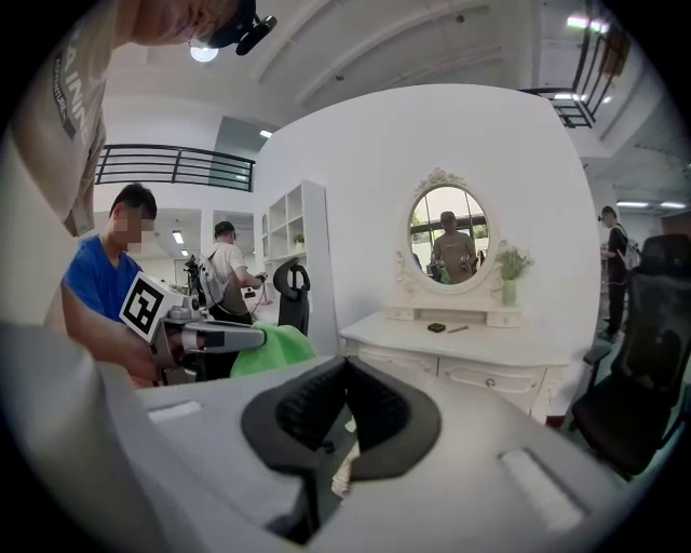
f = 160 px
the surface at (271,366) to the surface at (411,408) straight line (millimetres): 217
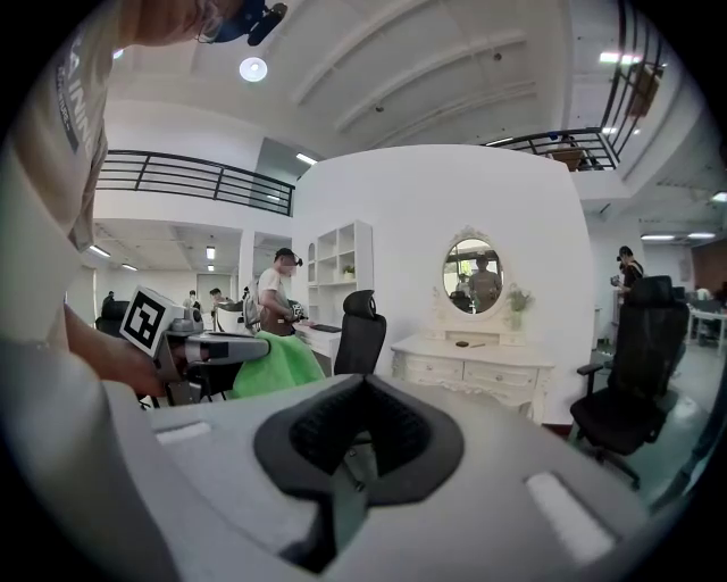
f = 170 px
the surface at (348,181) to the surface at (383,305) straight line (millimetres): 1722
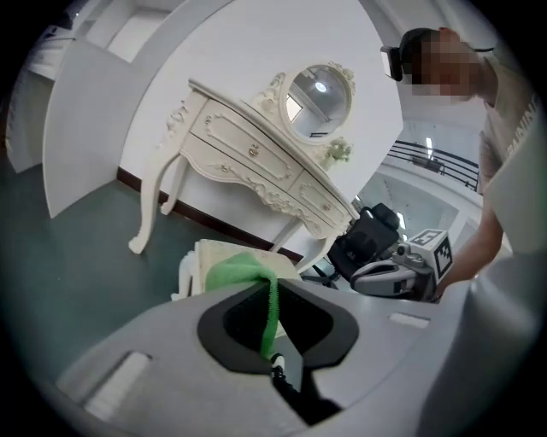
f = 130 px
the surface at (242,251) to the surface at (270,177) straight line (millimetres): 279
